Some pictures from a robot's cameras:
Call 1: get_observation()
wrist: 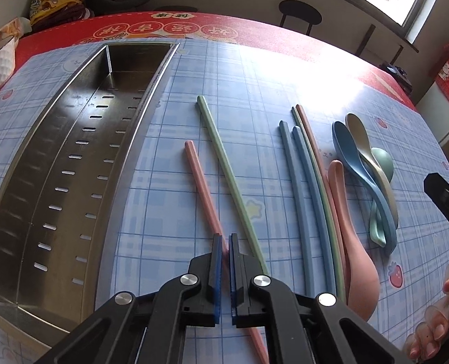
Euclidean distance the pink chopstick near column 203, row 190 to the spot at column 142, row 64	17.7 centimetres
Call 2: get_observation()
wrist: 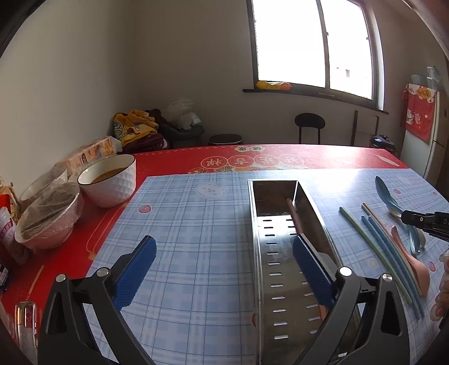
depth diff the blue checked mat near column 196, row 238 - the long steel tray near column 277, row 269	5.4 centimetres
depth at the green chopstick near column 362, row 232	20.2 centimetres
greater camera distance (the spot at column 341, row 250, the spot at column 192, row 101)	The spot at column 192, row 101
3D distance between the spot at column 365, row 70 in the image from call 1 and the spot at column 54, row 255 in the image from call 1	67.3 centimetres
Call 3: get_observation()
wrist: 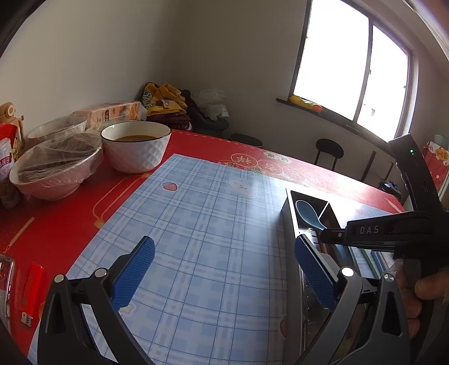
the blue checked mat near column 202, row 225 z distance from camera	23.0 centimetres
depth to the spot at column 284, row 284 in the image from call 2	16.5 centimetres
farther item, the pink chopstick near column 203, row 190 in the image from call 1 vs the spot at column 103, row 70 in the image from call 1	The spot at column 103, row 70 in the image from call 1
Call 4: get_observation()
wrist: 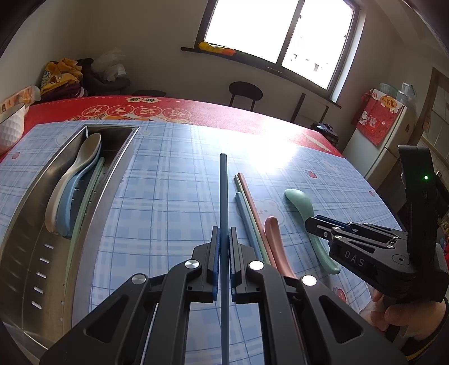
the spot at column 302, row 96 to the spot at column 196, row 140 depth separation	93.5 centimetres
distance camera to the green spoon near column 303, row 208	21.3 centimetres
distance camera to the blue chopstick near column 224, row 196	12.9 centimetres
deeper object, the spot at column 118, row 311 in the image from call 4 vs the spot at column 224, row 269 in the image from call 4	The spot at column 224, row 269 in the image from call 4
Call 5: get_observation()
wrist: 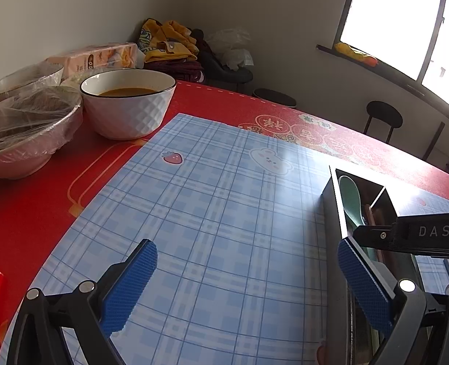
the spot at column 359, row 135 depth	50.2 centimetres
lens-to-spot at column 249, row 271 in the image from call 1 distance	8.7 centimetres
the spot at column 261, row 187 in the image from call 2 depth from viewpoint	29.3 centimetres
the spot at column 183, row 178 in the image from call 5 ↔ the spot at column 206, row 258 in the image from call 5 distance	10.5 centimetres
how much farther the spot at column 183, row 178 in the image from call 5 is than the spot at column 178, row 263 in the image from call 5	8.3 centimetres
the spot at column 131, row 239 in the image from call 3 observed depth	18.1 centimetres
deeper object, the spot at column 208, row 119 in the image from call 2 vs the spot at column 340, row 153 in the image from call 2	The spot at column 208, row 119 in the image from call 2
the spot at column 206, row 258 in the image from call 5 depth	18.1 centimetres
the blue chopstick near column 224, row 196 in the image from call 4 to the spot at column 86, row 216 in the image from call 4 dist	10.6 centimetres
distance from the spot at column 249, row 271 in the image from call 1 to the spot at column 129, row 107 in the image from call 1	18.1 centimetres
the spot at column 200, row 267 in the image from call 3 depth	17.4 centimetres
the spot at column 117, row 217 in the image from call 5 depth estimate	19.4 centimetres
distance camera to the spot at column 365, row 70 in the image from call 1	41.0 centimetres
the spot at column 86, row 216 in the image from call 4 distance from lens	9.6 centimetres
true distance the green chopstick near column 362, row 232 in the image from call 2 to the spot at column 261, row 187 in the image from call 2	19.5 centimetres
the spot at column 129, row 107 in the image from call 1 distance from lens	18.4 centimetres
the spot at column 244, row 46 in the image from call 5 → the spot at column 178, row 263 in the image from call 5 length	102.1 centimetres
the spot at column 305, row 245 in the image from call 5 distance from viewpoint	20.7 centimetres
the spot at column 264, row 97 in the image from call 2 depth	110.7 centimetres
